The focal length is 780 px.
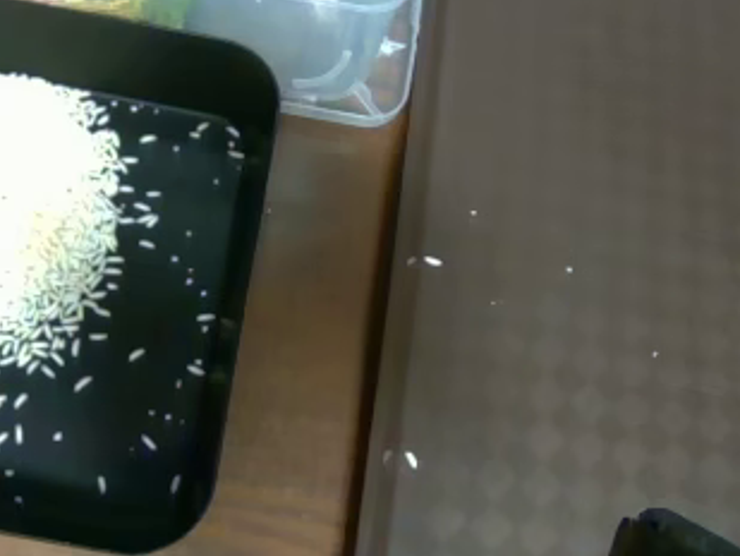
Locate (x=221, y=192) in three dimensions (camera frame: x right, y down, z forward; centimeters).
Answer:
(-6.1, -3.5, 31.2)

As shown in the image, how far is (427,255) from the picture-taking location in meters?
0.324

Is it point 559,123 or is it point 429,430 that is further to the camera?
point 559,123

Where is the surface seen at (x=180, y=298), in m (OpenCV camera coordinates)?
(-0.073, 0.008, 0.295)

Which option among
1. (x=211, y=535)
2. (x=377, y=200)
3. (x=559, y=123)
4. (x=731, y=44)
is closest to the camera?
(x=211, y=535)

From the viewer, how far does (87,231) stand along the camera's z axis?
0.294 m

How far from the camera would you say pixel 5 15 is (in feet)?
0.924

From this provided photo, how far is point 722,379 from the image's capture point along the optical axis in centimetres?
33.6

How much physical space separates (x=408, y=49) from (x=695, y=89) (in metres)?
0.137

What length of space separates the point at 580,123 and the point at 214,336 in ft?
0.627

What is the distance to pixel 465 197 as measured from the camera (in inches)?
13.26

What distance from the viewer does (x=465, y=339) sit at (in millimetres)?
316

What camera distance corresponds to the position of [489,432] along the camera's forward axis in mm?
306

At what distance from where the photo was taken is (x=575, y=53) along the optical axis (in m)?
0.374

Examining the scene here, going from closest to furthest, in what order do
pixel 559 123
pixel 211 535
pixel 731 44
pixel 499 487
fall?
pixel 211 535, pixel 499 487, pixel 559 123, pixel 731 44

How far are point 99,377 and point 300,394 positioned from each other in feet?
0.248

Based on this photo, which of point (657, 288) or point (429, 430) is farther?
point (657, 288)

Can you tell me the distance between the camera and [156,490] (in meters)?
0.271

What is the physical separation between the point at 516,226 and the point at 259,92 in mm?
121

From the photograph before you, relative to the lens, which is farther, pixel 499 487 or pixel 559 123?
pixel 559 123

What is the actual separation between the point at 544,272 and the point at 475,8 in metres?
0.130

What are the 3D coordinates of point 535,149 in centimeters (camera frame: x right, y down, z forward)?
(7.1, -5.6, 35.2)

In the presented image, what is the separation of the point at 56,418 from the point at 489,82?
23.4cm
